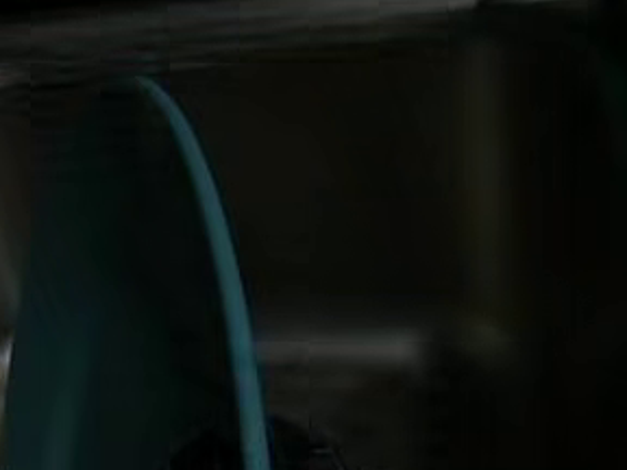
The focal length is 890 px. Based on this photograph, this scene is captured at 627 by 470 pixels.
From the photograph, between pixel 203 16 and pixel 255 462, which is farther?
pixel 203 16

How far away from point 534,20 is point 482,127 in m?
0.05

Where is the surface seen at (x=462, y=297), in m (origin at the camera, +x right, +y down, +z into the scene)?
(0.076, 0.033, 0.476)

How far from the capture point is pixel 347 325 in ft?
1.60

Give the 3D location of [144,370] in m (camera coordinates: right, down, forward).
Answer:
(-0.035, 0.028, 0.180)

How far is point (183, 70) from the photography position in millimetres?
443

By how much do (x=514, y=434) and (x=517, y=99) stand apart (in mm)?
154

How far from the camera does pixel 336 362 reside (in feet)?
1.56

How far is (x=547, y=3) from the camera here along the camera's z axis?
0.41 metres

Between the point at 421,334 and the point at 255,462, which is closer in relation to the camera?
the point at 255,462

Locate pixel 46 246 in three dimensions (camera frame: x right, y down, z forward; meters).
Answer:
(-0.060, 0.003, 0.194)

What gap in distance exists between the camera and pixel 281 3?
0.44 meters

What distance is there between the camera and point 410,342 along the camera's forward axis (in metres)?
0.48

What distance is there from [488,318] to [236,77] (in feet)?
0.58

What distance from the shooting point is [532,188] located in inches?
16.91

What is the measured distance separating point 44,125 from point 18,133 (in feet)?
0.05

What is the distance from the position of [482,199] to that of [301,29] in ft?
0.39

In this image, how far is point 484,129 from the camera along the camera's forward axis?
1.403 ft

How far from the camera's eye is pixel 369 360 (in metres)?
0.48

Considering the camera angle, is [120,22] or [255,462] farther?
[120,22]

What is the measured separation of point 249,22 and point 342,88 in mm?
57
